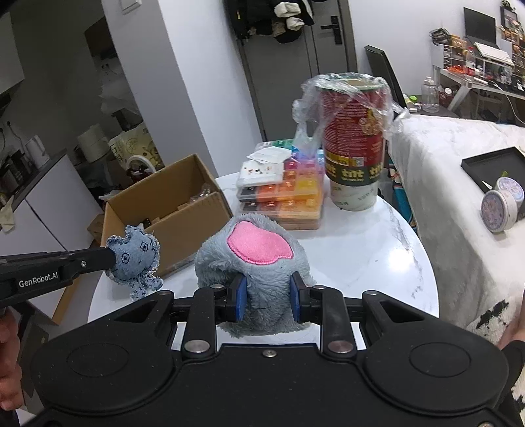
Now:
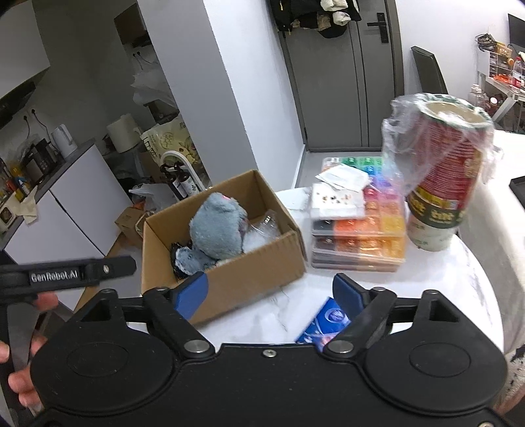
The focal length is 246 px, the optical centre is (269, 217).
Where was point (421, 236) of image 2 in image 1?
[341, 197]
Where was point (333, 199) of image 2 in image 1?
[257, 171]
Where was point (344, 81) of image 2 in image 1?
[299, 83]
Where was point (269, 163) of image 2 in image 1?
[226, 162]
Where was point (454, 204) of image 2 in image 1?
[360, 161]
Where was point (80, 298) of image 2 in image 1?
[58, 304]
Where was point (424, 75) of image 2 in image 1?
[376, 71]
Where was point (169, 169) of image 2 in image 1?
[134, 173]
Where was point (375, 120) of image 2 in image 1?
hidden
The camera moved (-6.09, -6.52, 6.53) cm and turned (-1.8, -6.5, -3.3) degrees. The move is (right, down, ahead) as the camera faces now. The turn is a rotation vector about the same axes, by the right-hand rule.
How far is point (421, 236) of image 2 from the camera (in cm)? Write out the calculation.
Match in image 1: (341, 197)
Lens distortion: too large to triangulate
Depth: about 30.8 cm
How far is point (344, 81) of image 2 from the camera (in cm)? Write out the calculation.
Match in image 1: (299, 83)
Lens distortion: too large to triangulate
Depth: about 144.3 cm
